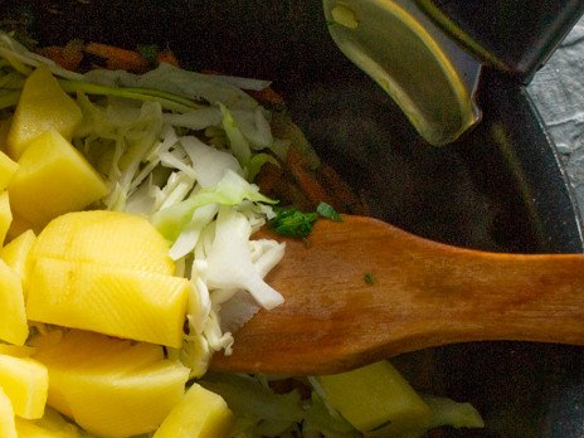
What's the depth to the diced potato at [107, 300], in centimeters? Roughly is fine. Roughly 38 cm.
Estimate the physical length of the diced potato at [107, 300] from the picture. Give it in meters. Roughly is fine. Roughly 0.04 m.
